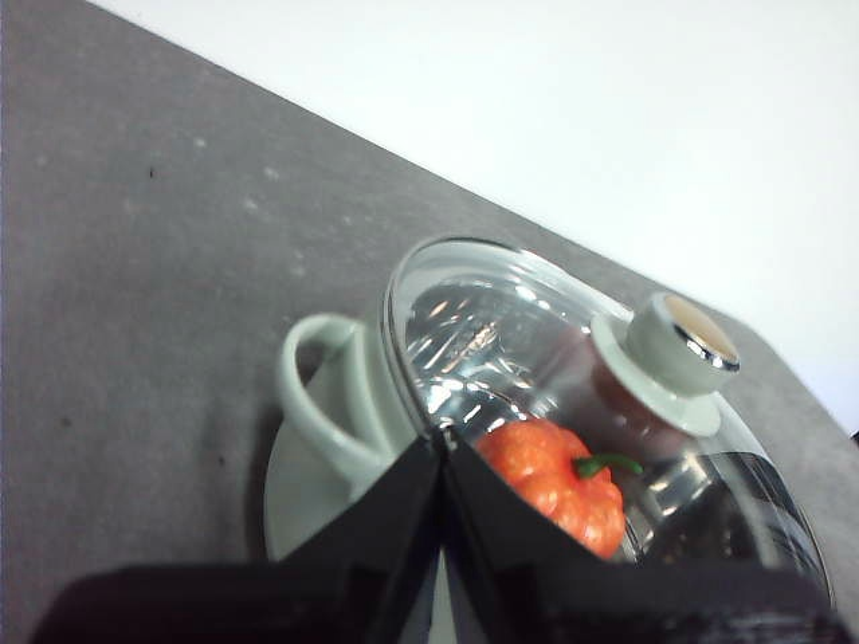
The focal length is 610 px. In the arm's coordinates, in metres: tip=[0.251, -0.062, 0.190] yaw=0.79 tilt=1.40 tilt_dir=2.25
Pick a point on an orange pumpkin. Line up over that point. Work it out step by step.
Orange pumpkin: pixel (550, 476)
Where the gripper would land: below the picture
Offset right in the picture ≈ 0.105 m
Offset up in the picture ≈ 0.104 m
Picture right, in the arm's axes = (cos(yaw), sin(yaw)) = (cos(0.79), sin(0.79)) = (0.704, 0.710)
Picture up, in the arm's axes = (-sin(yaw), cos(yaw)) = (-0.710, 0.704)
Move = offset right × picture right + offset up × picture up = 0.105 × (0.704, 0.710) + 0.104 × (-0.710, 0.704) = (0.000, 0.148) m
New position = tip + move = (0.251, -0.062) + (0.000, 0.148) = (0.251, 0.086) m
Distance to move = √(0.000² + 0.148²) = 0.148 m
Lined up before the move (within 0.02 m)? 0.148 ≥ 0.02, so no
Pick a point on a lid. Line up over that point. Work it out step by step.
Lid: pixel (537, 350)
Where the gripper would land: below the picture
Offset right in the picture ≈ 0.118 m
Offset up in the picture ≈ 0.217 m
Picture right, in the arm's axes = (cos(yaw), sin(yaw)) = (cos(0.79), sin(0.79)) = (0.704, 0.710)
Picture up, in the arm's axes = (-sin(yaw), cos(yaw)) = (-0.710, 0.704)
Move = offset right × picture right + offset up × picture up = 0.118 × (0.704, 0.710) + 0.217 × (-0.710, 0.704) = (-0.071, 0.237) m
New position = tip + move = (0.251, -0.062) + (-0.071, 0.237) = (0.180, 0.175) m
Distance to move = √((-0.071)² + 0.237²) = 0.247 m
Lined up before the move (within 0.02 m)? 0.247 ≥ 0.02, so no
